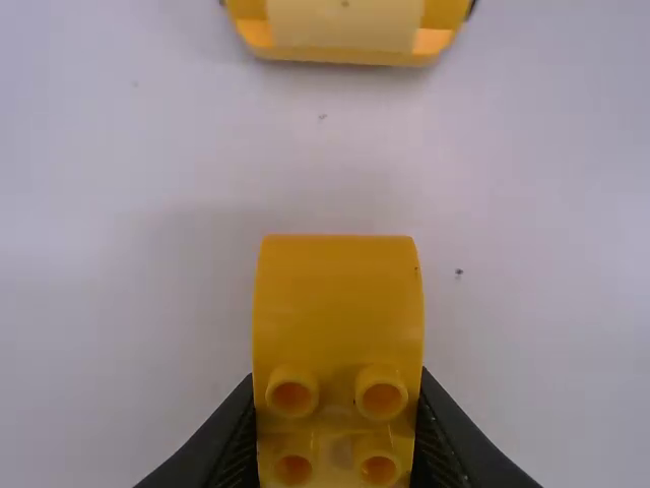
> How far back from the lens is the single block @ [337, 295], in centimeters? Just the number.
7.5
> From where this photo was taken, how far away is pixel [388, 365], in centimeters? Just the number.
7.4
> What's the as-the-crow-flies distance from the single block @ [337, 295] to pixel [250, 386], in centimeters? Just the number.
2.7
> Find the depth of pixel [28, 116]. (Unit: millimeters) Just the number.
116
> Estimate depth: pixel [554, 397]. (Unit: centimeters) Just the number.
12.4
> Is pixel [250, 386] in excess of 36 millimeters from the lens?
yes
